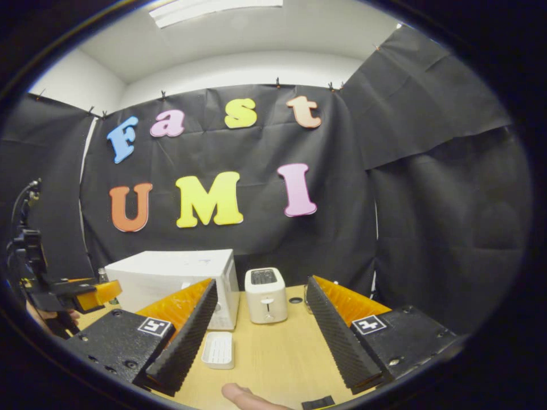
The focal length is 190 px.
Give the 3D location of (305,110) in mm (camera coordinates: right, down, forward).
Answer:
(218, -688, 1022)

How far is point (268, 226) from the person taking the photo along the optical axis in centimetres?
91.7

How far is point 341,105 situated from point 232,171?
0.905 metres

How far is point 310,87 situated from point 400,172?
922 millimetres

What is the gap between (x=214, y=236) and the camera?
88.8 cm

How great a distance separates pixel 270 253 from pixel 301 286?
0.806 ft

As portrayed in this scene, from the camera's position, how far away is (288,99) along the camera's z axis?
1.033 meters

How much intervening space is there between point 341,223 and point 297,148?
0.531m

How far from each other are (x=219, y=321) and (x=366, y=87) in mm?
1415

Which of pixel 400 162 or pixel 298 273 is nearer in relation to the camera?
pixel 400 162

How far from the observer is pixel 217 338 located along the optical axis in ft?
1.179

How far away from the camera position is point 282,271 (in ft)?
2.942

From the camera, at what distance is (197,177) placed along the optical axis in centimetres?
91.5

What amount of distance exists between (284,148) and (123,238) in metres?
1.106

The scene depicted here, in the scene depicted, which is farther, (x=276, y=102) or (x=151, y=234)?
(x=276, y=102)

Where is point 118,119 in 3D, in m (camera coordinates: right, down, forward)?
(-1.090, -0.725, 0.815)

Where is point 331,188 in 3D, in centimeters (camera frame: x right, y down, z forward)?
(32.3, -10.5, 96.9)

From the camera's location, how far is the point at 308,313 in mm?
539

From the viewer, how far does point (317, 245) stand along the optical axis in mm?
923

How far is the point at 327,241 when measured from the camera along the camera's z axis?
0.928 metres

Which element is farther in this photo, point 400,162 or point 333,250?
point 333,250

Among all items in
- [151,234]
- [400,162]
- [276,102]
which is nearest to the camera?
[400,162]

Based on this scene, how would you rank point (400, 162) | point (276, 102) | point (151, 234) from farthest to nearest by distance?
1. point (276, 102)
2. point (151, 234)
3. point (400, 162)
